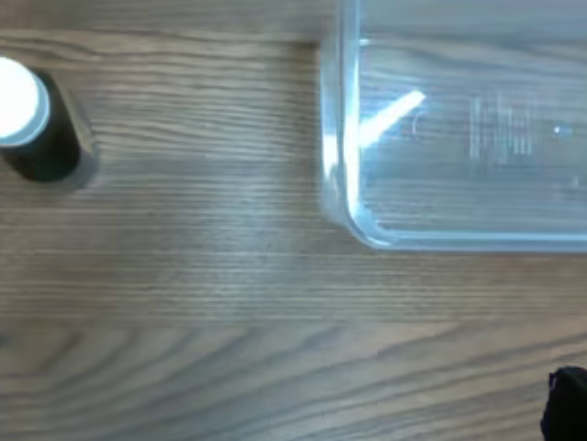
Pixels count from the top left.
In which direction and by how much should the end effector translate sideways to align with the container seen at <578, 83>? 0.190m right
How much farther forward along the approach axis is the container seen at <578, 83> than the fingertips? ~0.271m
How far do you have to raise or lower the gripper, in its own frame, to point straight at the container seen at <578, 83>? 0.029m down
